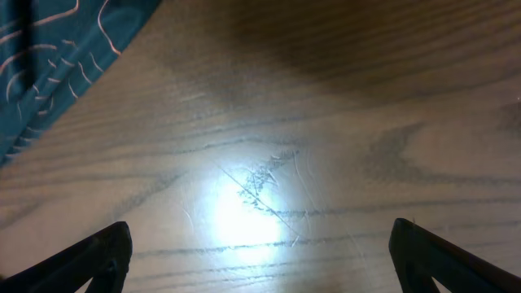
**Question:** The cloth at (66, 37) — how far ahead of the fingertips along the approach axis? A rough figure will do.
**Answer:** 10 centimeters forward.

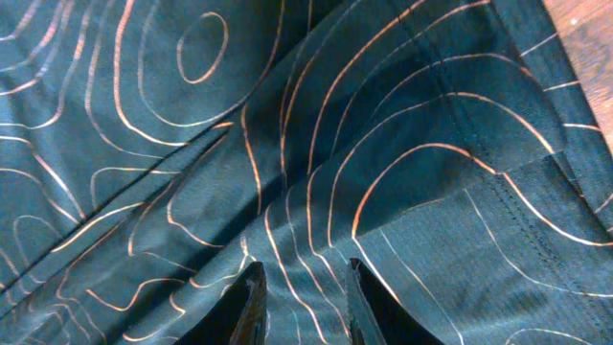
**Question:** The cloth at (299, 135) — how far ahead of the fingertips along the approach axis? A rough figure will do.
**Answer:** 3 centimeters forward.

